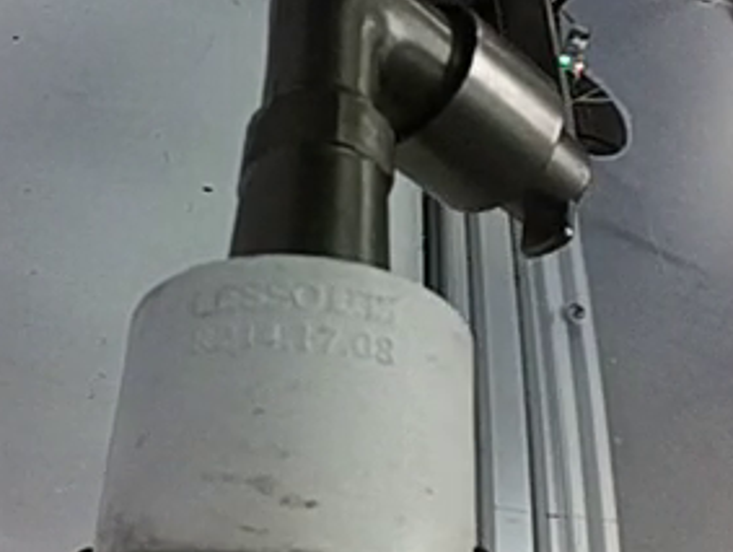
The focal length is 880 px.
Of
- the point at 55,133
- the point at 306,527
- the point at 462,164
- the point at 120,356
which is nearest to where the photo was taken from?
the point at 306,527

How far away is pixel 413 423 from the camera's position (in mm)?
80

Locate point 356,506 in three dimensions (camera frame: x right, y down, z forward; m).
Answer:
(-0.001, 0.020, 0.073)

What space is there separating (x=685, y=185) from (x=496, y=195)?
501 millimetres

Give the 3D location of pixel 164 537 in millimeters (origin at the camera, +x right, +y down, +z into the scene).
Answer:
(-17, 23, 73)

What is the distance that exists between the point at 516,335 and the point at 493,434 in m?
0.064

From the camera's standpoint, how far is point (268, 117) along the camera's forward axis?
10.8 cm

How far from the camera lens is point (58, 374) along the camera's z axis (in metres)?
0.365

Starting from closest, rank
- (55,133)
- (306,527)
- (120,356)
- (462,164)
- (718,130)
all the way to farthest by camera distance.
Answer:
(306,527), (462,164), (120,356), (55,133), (718,130)

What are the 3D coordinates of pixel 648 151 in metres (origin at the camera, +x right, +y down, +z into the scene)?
(0.205, -0.085, 0.612)

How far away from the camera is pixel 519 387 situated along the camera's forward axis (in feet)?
1.467

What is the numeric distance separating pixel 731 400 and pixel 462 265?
188 millimetres

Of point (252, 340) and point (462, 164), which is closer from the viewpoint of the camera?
point (252, 340)

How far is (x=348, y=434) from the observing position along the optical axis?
0.250 feet

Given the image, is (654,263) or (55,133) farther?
(654,263)

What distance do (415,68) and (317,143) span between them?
3.2 centimetres

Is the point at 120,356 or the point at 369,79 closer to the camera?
the point at 369,79

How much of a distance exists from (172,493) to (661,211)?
1.812 ft

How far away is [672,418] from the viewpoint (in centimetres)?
47.7

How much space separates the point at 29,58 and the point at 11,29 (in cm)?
2.5

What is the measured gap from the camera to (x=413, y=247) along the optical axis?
489mm

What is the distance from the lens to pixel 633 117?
2.058 feet

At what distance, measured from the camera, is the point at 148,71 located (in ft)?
1.592
